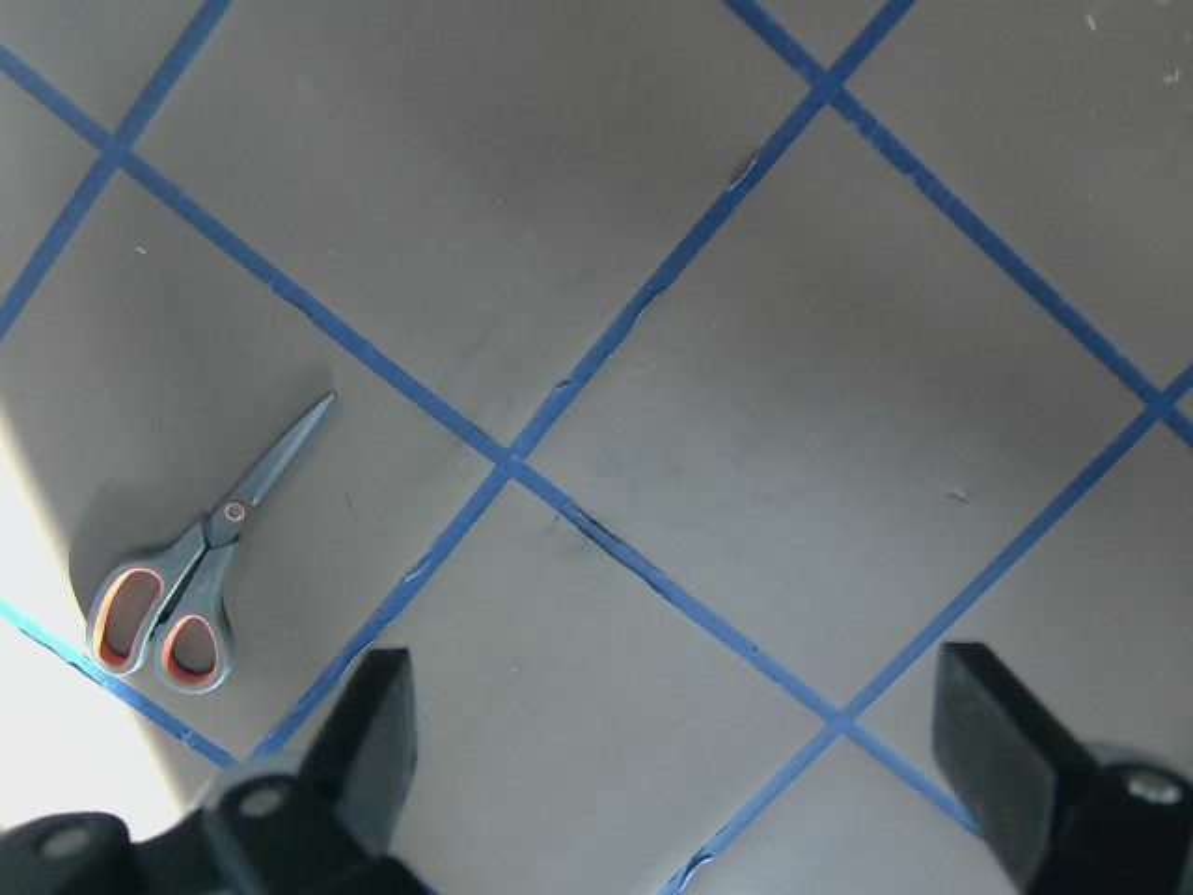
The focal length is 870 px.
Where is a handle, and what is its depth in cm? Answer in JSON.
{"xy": [138, 588], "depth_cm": 46.0}
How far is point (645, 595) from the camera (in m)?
0.468
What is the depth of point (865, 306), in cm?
43.2
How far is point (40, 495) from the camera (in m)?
0.452
